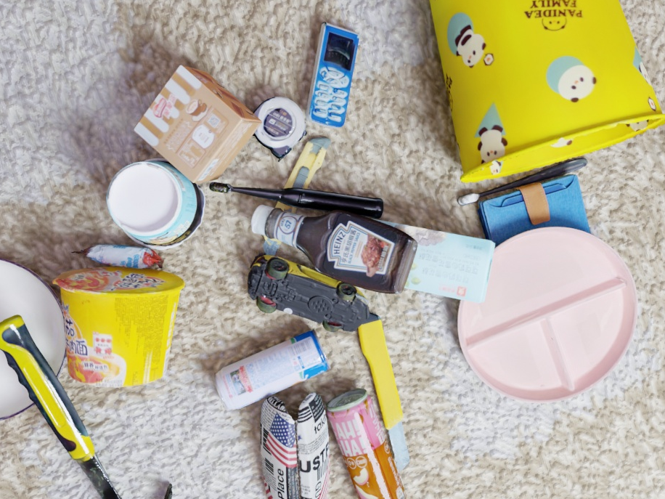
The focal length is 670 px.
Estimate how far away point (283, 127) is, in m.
0.796
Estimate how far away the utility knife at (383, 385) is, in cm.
84.0
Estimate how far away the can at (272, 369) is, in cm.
80.6
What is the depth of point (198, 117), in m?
0.726
